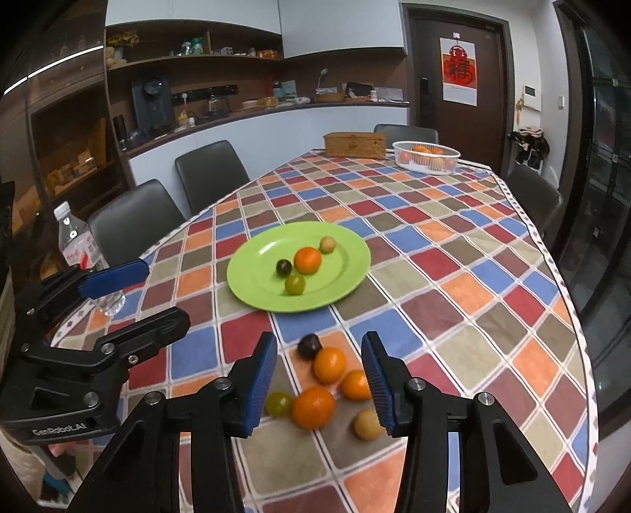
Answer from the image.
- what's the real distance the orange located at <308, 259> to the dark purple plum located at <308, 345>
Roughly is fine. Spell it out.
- thirteen centimetres
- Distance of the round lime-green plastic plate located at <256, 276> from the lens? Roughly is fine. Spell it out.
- thirty-six centimetres
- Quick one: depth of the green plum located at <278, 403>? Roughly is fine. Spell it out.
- nineteen centimetres
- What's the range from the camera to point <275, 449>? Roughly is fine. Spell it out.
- eighteen centimetres
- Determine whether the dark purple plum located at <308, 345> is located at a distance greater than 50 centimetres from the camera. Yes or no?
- no
